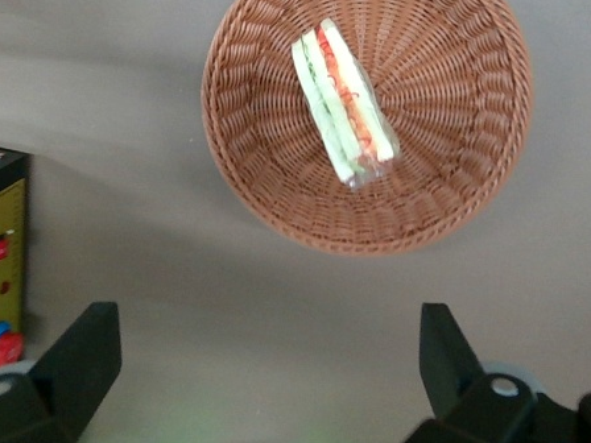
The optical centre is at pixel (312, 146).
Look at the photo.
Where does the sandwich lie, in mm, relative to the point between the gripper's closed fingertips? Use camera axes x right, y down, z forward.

[39, -88, 257]

